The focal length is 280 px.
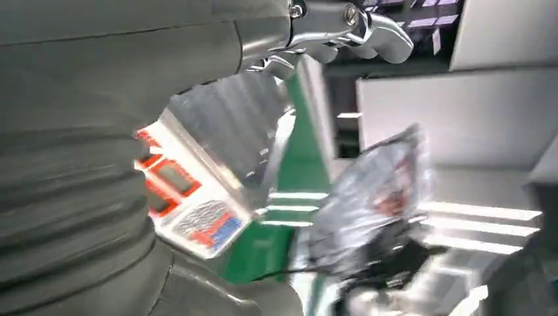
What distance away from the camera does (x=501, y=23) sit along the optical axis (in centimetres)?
198.2

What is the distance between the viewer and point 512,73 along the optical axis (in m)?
2.153

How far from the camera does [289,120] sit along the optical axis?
547 millimetres

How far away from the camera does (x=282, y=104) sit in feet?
1.704

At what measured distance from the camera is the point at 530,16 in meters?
1.903

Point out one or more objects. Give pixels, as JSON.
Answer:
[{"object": "parcel", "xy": [368, 205]}, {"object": "scale", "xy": [197, 197]}]

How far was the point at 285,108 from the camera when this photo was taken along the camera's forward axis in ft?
1.745
